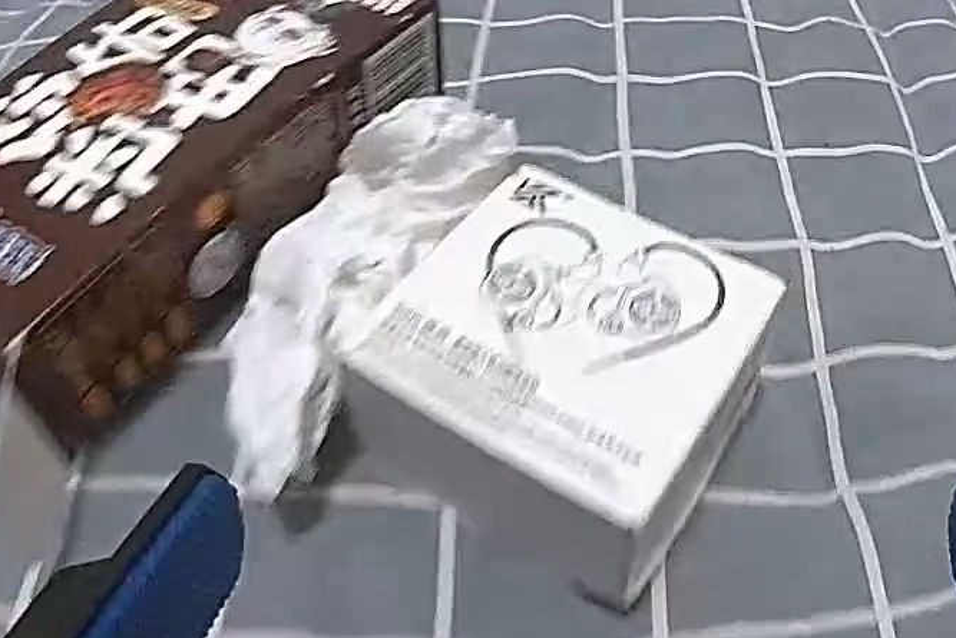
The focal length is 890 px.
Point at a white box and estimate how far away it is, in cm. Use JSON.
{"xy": [569, 363], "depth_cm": 17.0}
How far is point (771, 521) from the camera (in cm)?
19.1
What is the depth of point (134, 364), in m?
0.19
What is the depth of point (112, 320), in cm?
17.6
